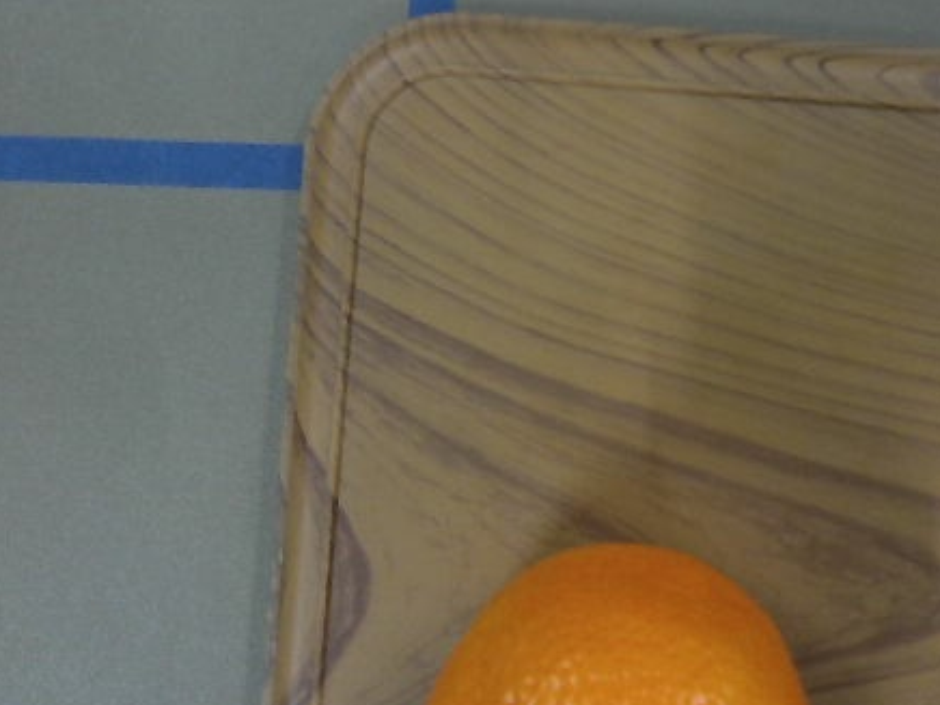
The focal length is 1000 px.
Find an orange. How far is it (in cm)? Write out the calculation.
Pixel: (615, 639)
Endpoints: (464, 640), (781, 640)
Size in the image = 781 - 464 = 317 px
Physical size: about 5.5 cm
Distance = focal length * physical size / size in the image = 1000 * 5.5 / 317 = 17.4 cm
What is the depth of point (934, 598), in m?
0.202
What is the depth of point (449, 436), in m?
0.205
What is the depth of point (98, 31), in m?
0.221
